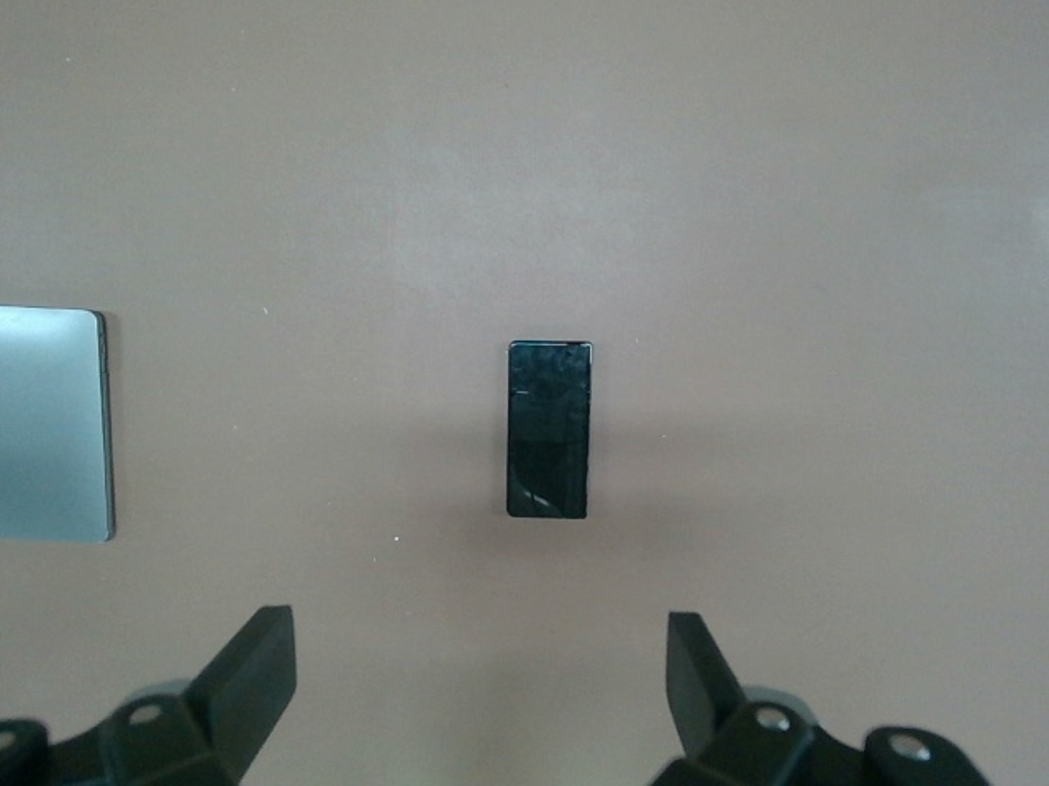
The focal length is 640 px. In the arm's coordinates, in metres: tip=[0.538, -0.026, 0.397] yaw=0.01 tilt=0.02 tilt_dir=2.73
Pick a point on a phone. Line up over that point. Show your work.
Phone: pixel (548, 421)
Spot straight below the gripper: (522, 416)
Gap right in the picture ≈ 0.023 m
Gap up in the picture ≈ -0.005 m
Picture right, in the arm's axes = (cos(yaw), sin(yaw)) = (cos(0.01), sin(0.01)) = (1.000, 0.010)
Picture up, in the arm's axes = (-sin(yaw), cos(yaw)) = (-0.010, 1.000)
Move = gap right * picture right + gap up * picture up = 0.023 * (1.000, 0.010) + (-0.005) * (-0.010, 1.000) = (0.023, -0.005) m
New position = tip + move = (0.538, -0.026) + (0.023, -0.005) = (0.561, -0.031) m
Distance to move = sqrt(0.023^2 + (-0.005)^2) = 0.024 m
Lined up before the move (within 0.02 m)? 0.024 >= 0.02, so no
